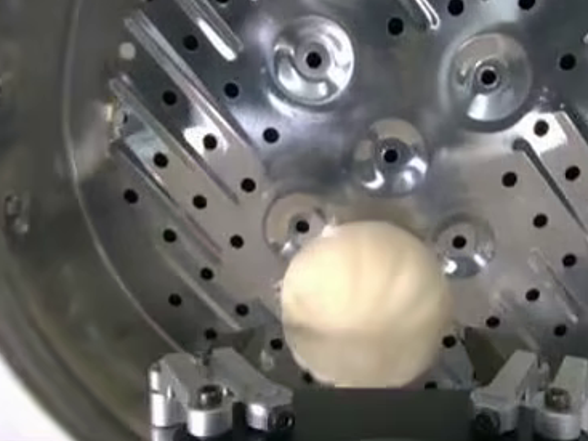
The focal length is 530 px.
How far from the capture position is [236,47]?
221 mm

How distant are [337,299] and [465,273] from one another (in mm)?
63

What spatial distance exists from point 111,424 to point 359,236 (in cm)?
12.0

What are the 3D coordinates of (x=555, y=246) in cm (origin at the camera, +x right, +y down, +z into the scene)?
(11.9, 1.2, 23.0)

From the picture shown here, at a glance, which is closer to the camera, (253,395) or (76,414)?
(253,395)

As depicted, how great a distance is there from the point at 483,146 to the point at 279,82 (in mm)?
91

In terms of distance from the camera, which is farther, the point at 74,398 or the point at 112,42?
the point at 112,42

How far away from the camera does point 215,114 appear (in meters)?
0.232

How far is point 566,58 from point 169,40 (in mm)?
166

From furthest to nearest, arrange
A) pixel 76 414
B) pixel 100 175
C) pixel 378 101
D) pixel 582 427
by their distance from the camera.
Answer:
pixel 100 175, pixel 378 101, pixel 76 414, pixel 582 427

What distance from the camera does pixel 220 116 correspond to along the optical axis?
0.762 feet

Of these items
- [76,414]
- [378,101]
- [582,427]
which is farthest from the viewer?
[378,101]

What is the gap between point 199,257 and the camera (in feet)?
0.842

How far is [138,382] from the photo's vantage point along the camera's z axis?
0.237 meters

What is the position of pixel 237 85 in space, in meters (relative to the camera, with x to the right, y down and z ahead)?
(-0.024, -0.058, 0.227)

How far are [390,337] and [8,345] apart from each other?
0.146m

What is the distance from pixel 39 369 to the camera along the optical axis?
194 millimetres

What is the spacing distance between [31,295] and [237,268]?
0.288 ft

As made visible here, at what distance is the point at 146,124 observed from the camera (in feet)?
0.781

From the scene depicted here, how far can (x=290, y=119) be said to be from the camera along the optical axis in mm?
228

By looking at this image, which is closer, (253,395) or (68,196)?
(253,395)

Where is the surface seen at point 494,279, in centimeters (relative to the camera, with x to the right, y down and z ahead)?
(9.4, 2.8, 23.7)

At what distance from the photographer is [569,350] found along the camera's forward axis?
9.59 inches
